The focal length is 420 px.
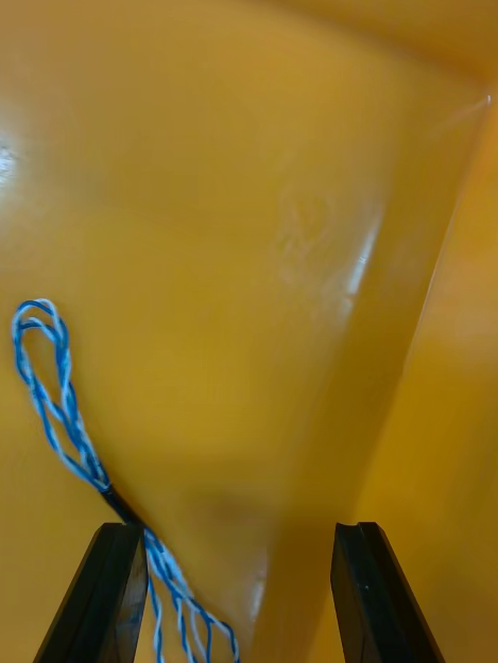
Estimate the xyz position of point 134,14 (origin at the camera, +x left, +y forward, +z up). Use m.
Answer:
(0.032, 0.114, 0.088)

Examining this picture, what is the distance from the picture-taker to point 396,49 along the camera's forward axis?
12.4cm

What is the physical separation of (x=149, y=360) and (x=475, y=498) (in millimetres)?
94

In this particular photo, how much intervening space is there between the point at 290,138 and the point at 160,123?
0.124 feet

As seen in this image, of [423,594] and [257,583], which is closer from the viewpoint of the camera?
[423,594]

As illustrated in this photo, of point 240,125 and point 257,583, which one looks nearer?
point 240,125

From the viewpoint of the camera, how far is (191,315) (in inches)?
5.01

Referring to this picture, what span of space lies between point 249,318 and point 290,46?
0.080m

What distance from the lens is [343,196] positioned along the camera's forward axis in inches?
5.06

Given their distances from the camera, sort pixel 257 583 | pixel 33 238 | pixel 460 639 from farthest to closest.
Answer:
1. pixel 257 583
2. pixel 33 238
3. pixel 460 639

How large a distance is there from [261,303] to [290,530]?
78mm

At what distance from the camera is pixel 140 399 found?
0.128m

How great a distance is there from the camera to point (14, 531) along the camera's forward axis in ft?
0.423

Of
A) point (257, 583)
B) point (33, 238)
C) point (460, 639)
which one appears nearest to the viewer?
point (460, 639)

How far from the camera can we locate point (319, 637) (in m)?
0.148

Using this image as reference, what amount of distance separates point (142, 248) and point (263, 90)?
5.8cm

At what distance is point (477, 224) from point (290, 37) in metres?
0.077

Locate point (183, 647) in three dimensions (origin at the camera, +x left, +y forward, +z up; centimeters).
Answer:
(2.3, 14.3, -11.0)

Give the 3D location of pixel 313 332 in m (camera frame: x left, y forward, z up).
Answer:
(-0.020, 0.133, 0.000)

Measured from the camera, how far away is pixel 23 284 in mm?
119

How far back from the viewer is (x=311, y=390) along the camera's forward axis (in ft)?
0.445

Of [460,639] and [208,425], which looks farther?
[208,425]

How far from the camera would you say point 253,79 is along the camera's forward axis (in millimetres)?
121
